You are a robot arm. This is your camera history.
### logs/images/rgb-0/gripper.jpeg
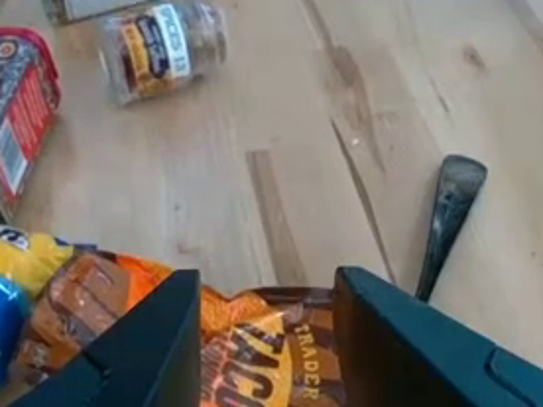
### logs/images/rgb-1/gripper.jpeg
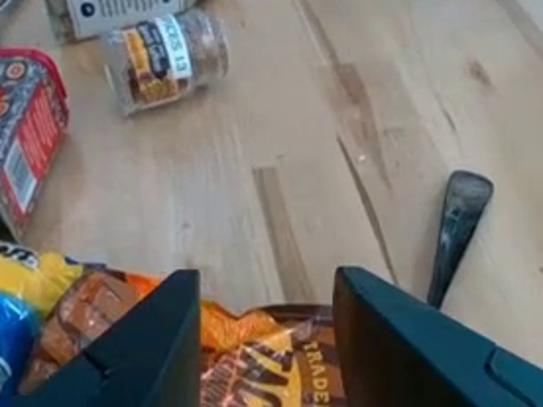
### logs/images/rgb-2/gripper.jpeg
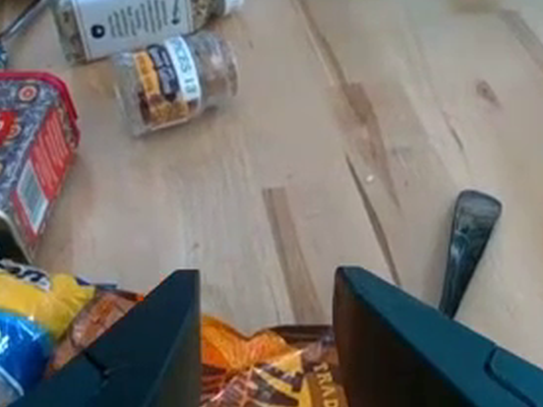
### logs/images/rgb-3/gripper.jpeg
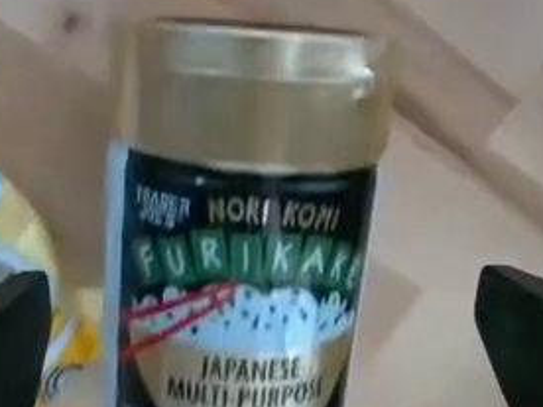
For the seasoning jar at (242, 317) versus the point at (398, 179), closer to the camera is the seasoning jar at (242, 317).
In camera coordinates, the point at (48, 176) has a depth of 7 inches.
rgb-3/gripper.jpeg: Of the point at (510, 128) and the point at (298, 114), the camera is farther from the point at (510, 128).
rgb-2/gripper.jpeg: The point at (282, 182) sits 12 inches from the camera.
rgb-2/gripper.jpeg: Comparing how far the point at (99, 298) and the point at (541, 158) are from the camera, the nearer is the point at (99, 298).
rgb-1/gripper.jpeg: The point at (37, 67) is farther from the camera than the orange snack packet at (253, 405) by 2 inches.
